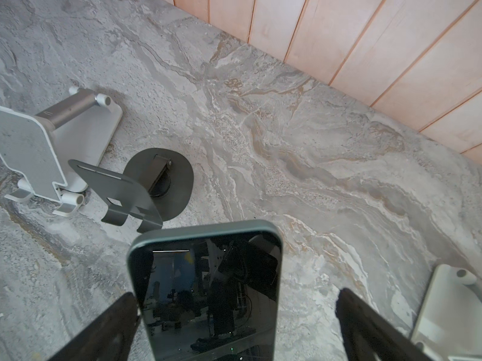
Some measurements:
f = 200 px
Work out how far the black stand at (167, 181) is from the camera's viewpoint. -> 0.24 metres.
whats the distance to the white stand at (70, 132) from the gripper fingers -> 0.27 metres.
Compute the lateral displacement of the black stand at (167, 181) from the center of the fingertips. -> 0.08 metres to the left.
